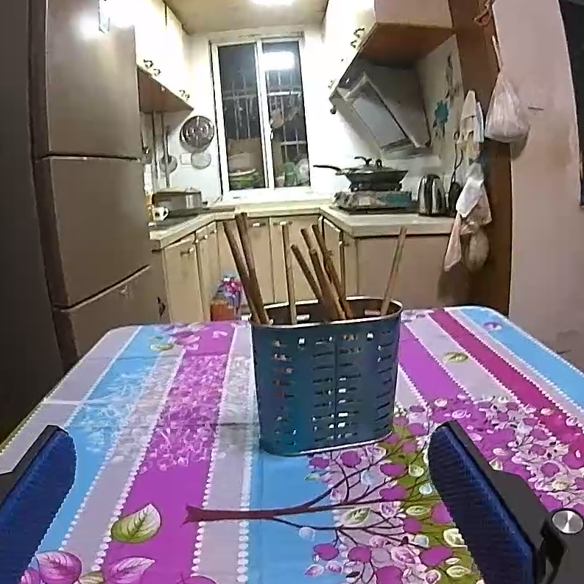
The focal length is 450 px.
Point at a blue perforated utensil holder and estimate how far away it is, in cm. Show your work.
Location: (326, 380)
Endpoints: (255, 378), (396, 378)
Size in pixels = 396 - 255 = 141 px
True size ~ 14.3 cm
Depth = focal length * true size / size in pixels = 450 * 14.3 / 141 = 45.6 cm
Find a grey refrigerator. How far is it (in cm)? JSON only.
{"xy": [12, 48], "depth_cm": 85.4}
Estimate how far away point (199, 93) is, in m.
3.528
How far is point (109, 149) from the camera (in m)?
1.178
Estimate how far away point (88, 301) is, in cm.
106.7
